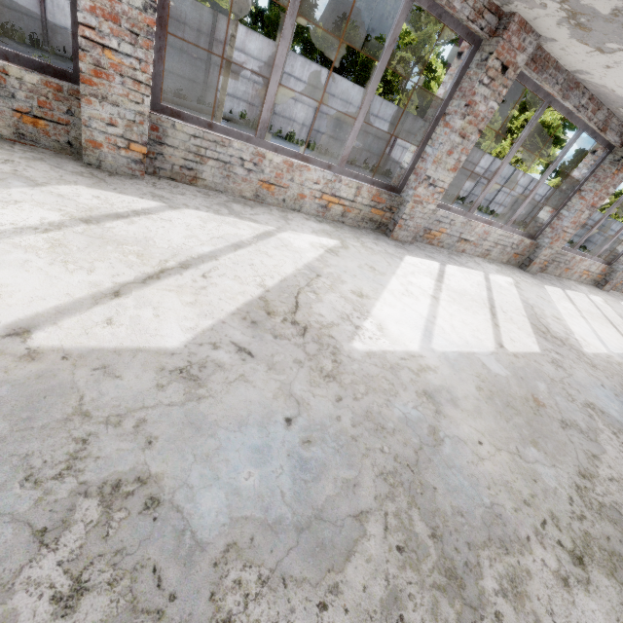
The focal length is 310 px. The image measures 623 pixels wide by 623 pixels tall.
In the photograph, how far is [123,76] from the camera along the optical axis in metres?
3.09

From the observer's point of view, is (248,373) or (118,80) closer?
(248,373)

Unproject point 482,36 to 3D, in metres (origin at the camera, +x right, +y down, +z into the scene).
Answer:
(2.28, -3.67, 4.16)

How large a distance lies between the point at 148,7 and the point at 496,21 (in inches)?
166

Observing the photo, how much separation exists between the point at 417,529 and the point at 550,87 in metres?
6.57

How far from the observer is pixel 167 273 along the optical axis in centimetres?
255

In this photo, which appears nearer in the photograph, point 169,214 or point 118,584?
point 118,584

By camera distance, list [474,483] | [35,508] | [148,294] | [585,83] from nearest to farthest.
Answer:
[35,508] → [474,483] → [148,294] → [585,83]

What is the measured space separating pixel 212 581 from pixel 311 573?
16.3 inches

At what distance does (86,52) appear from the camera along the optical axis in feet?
9.52

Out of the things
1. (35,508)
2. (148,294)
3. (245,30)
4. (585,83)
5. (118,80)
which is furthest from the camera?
(245,30)

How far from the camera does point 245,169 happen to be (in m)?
4.23

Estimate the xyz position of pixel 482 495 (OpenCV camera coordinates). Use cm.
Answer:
(109, 118, 198)

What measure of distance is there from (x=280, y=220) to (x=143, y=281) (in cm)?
242

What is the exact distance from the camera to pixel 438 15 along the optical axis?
12.8ft

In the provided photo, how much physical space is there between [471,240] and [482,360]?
421cm

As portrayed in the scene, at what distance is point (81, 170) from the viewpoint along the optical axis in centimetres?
334

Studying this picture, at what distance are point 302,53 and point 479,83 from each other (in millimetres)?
18989

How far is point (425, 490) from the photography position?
6.12ft

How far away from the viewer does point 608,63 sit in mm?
4066

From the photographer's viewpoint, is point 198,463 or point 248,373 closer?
point 198,463

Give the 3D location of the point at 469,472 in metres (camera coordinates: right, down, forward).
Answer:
(1.06, 1.08, 2.10)

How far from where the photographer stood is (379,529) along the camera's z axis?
159 cm
